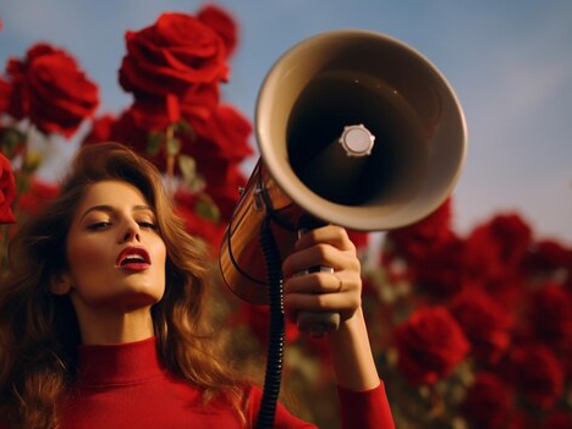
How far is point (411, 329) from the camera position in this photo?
2.70 m

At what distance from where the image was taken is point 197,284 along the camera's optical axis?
6.36ft

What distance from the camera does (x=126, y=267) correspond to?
1585 mm

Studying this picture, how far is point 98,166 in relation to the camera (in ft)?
6.12

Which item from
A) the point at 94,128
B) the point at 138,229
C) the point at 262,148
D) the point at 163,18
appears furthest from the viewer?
the point at 94,128

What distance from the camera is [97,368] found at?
163cm

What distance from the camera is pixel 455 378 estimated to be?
3438mm

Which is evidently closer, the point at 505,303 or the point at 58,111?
the point at 58,111

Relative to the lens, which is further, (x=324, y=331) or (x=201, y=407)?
(x=201, y=407)

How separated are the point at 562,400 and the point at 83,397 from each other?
3.54 meters

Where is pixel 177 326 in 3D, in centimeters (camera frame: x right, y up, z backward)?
(-34, -35, -185)

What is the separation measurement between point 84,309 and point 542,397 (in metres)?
2.85

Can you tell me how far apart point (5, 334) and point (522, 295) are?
3.69m

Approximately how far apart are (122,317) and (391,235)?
220 centimetres

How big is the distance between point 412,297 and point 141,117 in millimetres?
2564

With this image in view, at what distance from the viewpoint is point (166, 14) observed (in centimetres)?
205

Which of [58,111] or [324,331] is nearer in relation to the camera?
[324,331]

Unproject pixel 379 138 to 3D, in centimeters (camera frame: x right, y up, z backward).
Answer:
(22, 17, -137)

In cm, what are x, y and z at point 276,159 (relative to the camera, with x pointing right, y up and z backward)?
(-2, 10, -113)

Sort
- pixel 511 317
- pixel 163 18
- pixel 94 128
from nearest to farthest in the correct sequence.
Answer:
1. pixel 163 18
2. pixel 94 128
3. pixel 511 317

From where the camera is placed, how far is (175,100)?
6.66 ft

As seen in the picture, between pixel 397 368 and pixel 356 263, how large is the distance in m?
1.89

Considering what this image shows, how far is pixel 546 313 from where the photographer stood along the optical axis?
3743mm
